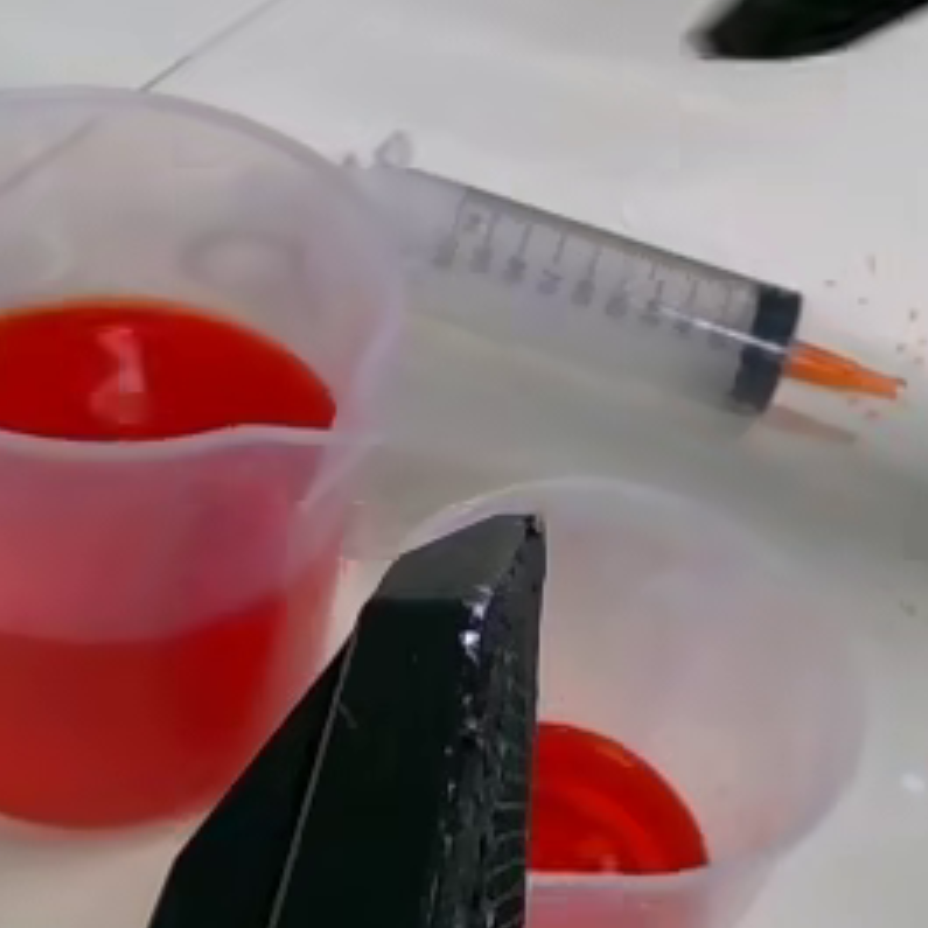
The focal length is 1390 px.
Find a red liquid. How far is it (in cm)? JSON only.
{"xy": [50, 730], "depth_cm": 23.8}
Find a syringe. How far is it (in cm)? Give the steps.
Location: (509, 271)
Opposite edges: (597, 367), (644, 246)
Span in pixels = sqrt((644 - 597)**2 + (367 - 246)**2) = 130 px
Real span ~ 3.7 cm
Distance = focal length * real span / span in pixels = 1390 * 3.7 / 130 = 39.6 cm
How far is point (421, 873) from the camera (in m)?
0.064
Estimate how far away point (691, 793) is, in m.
0.258
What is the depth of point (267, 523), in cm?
22.0
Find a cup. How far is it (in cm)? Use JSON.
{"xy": [99, 614], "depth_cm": 22.0}
